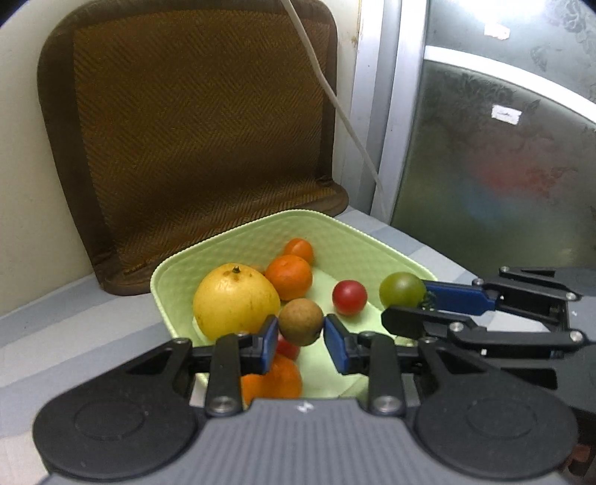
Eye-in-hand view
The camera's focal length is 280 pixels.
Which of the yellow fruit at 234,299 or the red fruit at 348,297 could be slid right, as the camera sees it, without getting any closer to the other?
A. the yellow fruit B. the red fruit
B.
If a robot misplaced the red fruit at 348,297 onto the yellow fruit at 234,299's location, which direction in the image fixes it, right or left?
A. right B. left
A.
